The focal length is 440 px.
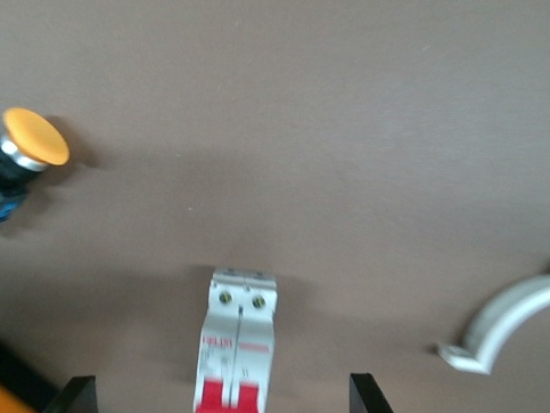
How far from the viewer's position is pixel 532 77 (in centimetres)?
26.3

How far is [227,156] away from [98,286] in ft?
0.381

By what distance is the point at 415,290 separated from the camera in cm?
27.8

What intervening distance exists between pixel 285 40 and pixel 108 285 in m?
0.184

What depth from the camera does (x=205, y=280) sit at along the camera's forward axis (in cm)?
27.4

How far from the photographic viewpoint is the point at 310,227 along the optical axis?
27.1 cm

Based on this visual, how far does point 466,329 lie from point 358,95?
0.161 m

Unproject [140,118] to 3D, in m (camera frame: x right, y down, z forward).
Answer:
(-0.080, -0.052, 0.260)

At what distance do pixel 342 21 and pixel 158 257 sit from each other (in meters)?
0.177

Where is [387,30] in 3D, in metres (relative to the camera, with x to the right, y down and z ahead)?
(0.064, -0.100, 0.258)

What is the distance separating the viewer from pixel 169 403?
28.4cm

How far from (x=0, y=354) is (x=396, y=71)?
0.300 m

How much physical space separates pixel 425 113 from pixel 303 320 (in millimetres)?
145

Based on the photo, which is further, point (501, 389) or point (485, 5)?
point (501, 389)

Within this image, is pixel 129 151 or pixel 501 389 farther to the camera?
pixel 501 389

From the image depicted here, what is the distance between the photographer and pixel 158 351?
0.279m

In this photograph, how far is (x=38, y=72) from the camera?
255 mm

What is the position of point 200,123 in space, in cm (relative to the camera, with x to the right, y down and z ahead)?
(-4.4, -4.9, 26.2)

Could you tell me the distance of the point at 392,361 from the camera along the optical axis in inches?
11.15

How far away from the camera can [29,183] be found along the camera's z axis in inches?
10.12

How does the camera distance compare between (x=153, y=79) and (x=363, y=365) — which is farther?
(x=363, y=365)
